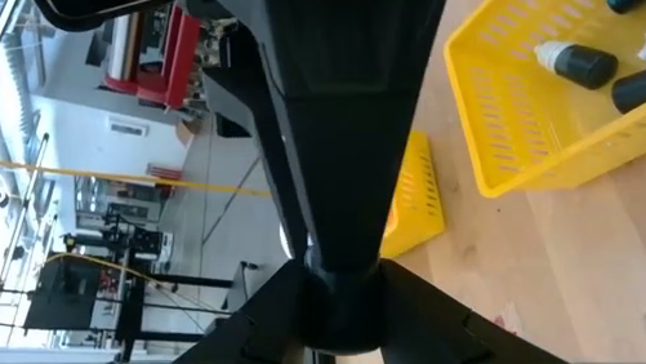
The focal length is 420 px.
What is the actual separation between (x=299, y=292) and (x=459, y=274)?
0.237 metres

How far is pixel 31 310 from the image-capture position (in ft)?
7.445

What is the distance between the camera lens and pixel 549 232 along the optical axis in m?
0.243

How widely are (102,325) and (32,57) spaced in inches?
138.36

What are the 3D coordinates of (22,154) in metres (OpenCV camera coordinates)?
(-3.397, -0.316, 4.503)

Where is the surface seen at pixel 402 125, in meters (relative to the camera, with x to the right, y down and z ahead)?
(0.013, -0.009, 0.068)

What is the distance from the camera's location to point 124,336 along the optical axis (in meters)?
2.541

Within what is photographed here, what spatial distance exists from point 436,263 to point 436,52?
0.181 m

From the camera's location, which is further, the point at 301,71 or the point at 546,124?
the point at 546,124

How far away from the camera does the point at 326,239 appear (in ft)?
0.272

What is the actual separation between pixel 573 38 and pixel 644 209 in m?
0.106

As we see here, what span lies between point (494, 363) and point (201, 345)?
0.043m

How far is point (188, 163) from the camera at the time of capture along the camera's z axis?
5.760 metres

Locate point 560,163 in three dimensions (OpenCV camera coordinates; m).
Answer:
(0.102, -0.008, 0.186)

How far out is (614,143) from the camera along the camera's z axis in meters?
0.180

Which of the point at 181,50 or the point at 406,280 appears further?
the point at 181,50

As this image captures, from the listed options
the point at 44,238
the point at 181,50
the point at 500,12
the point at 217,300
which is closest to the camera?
the point at 500,12

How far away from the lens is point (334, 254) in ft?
0.282

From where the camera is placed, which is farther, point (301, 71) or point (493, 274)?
point (493, 274)

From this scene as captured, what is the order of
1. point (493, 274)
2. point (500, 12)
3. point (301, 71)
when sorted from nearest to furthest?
point (301, 71), point (500, 12), point (493, 274)

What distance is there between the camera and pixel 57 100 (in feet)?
15.511

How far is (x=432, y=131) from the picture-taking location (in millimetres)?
353

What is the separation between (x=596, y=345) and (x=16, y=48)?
548.3 centimetres
